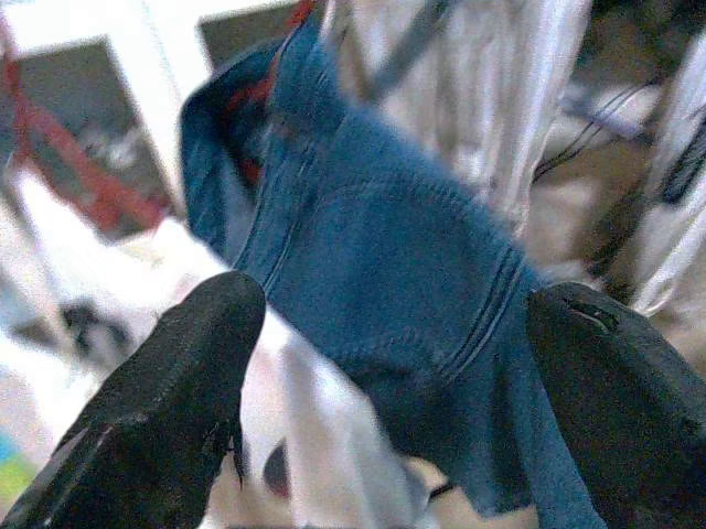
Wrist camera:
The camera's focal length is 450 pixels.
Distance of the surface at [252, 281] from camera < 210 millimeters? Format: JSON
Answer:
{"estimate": true}
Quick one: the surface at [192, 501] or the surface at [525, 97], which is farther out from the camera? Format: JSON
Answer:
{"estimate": "surface at [525, 97]"}
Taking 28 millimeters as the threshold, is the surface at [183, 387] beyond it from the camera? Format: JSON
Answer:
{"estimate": true}
